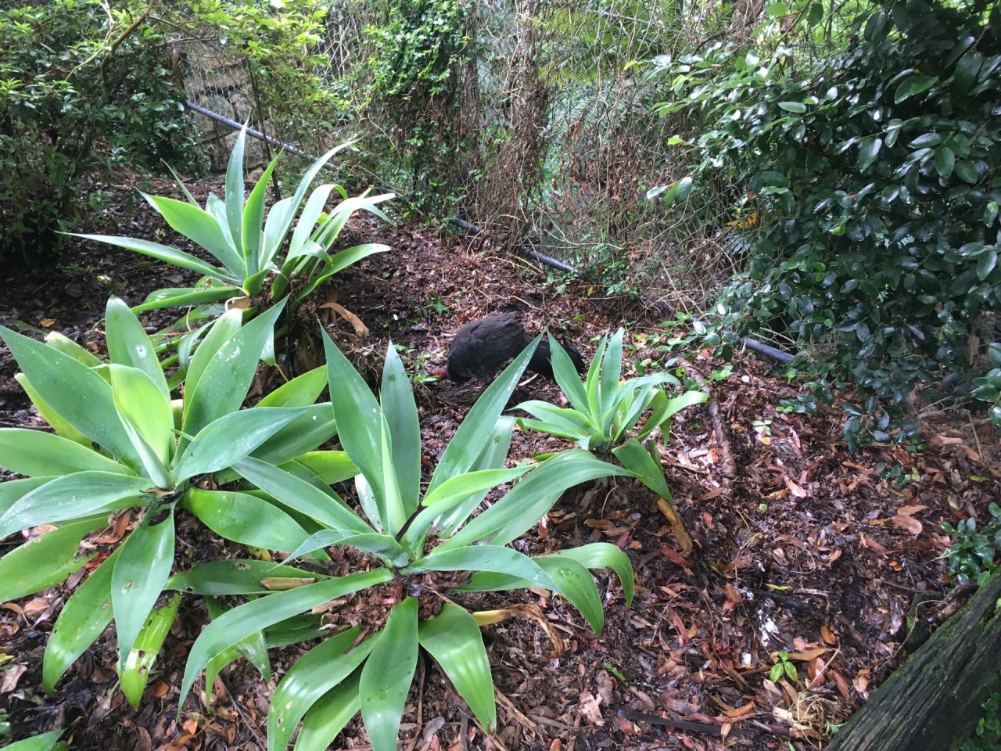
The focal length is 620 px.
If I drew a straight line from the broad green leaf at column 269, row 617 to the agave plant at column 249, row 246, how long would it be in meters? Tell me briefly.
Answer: Roughly 1.43 m.
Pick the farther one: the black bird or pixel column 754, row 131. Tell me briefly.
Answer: The more distant is the black bird.
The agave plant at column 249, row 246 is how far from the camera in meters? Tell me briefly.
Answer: Maybe 2.23 m.
